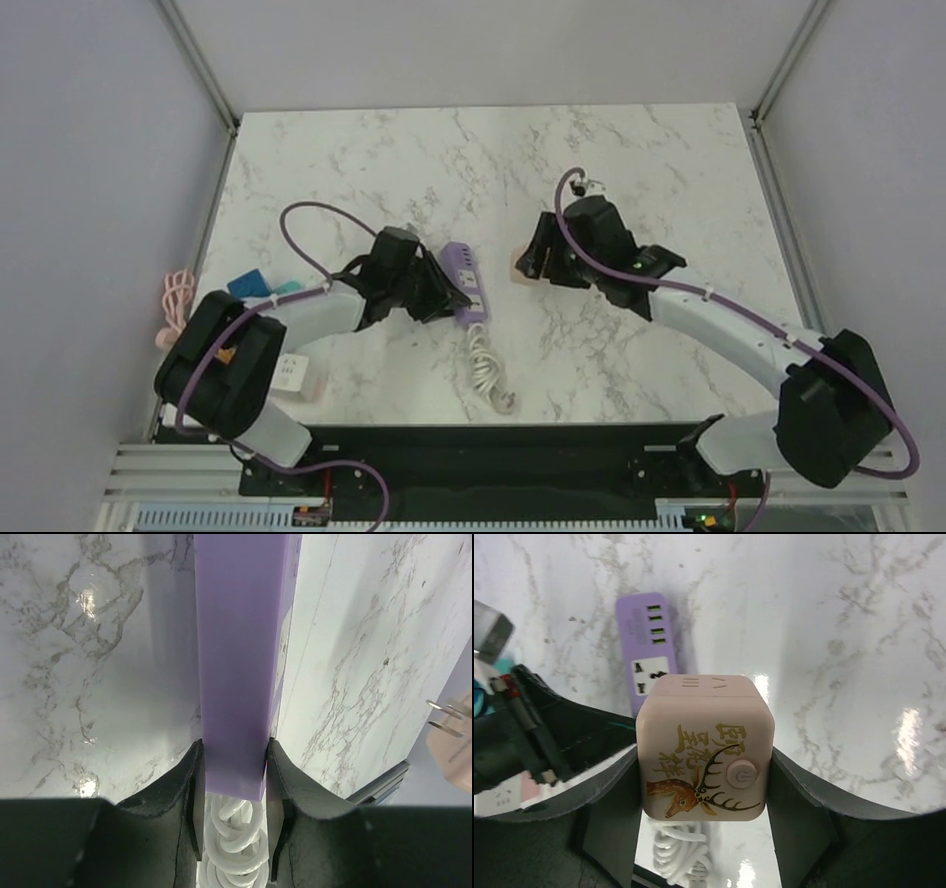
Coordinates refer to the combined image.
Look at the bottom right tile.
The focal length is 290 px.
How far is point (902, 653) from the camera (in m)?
0.210
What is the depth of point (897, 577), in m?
0.207
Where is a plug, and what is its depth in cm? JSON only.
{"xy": [704, 744], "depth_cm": 11.5}
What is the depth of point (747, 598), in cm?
26.0
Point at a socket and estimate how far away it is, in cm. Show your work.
Position in the image: (649, 637)
Endpoints: (623, 657), (675, 649)
Size in the image = √((675 − 623)² + (657 − 649)²) = 53 px
Actual size ≈ 4.9 cm
Depth = focal length × actual size ÷ size in the image = 290 × 4.9 ÷ 53 = 26.8 cm
